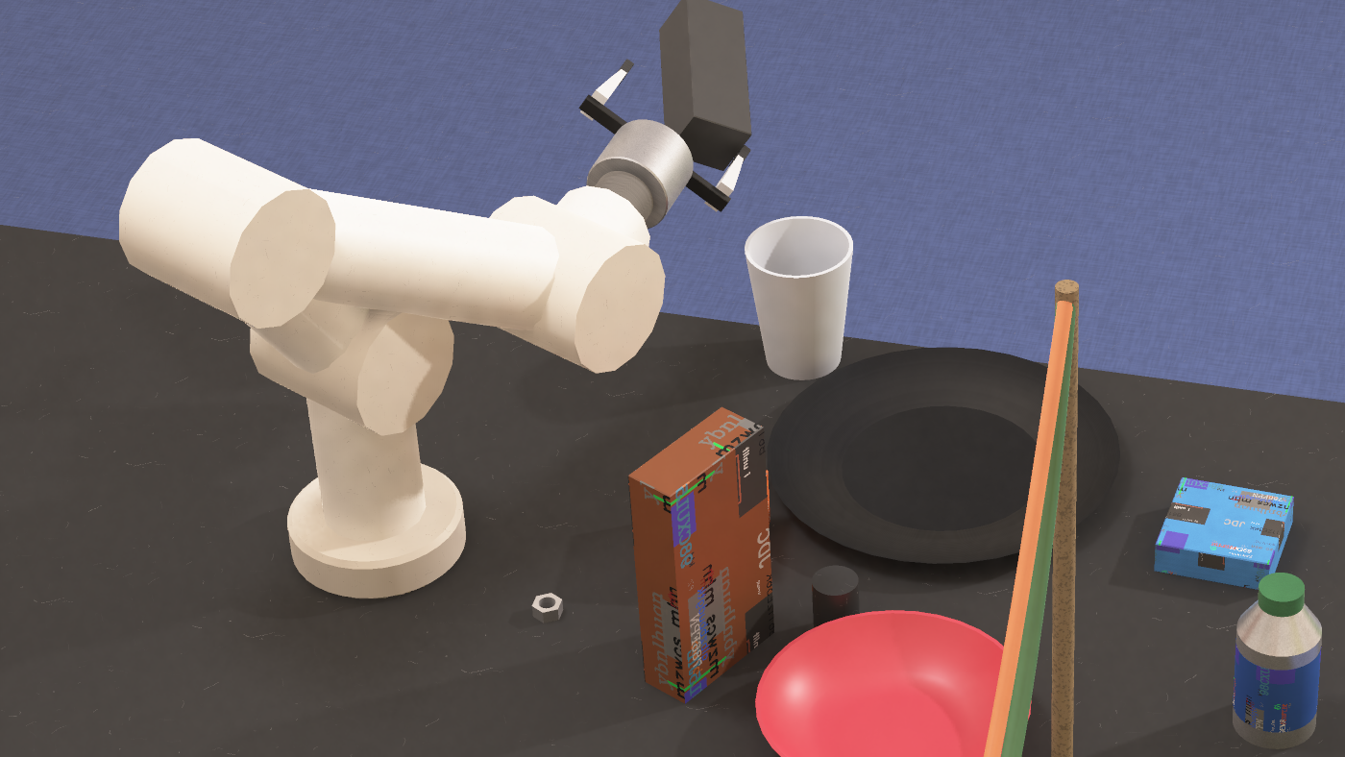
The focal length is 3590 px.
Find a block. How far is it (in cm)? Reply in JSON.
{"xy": [706, 80], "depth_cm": 272.4}
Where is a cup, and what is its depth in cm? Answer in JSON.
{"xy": [800, 293], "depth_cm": 270.0}
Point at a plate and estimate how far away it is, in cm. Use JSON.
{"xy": [928, 453], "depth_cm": 267.3}
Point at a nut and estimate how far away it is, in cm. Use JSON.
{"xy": [547, 607], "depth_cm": 256.1}
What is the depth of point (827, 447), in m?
2.680
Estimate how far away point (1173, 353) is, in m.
4.243
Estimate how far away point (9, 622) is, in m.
2.583
